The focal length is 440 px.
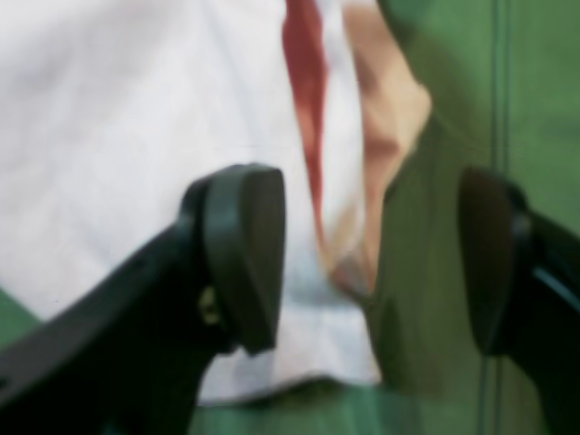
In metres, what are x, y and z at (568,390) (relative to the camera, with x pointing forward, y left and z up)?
(0.068, -0.047, -0.030)

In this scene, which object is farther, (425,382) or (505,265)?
(425,382)

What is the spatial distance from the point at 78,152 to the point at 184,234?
141 mm

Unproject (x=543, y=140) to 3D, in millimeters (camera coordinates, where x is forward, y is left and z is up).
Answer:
(170, -105, 33)

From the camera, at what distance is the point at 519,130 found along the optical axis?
0.173 metres

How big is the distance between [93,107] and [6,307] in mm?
103

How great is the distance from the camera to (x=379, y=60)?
6.93 inches

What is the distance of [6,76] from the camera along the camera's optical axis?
0.709 ft

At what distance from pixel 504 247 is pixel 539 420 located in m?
0.129

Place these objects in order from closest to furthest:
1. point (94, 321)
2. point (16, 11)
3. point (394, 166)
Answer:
point (94, 321) < point (394, 166) < point (16, 11)

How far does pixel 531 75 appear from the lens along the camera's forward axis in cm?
17.3

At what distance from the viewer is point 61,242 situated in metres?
0.206

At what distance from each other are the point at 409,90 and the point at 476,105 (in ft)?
0.103

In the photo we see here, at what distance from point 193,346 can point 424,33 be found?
0.160 m

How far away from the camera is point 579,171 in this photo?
166mm

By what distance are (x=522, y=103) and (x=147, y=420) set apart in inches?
6.84

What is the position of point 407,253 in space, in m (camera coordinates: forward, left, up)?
(0.183, -0.050, -0.015)

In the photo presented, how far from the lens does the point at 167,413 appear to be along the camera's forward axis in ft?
0.272

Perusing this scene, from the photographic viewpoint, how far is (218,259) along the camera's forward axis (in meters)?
0.085

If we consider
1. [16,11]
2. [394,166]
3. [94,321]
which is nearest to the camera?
[94,321]

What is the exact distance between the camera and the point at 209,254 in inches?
3.37

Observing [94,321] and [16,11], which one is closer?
[94,321]
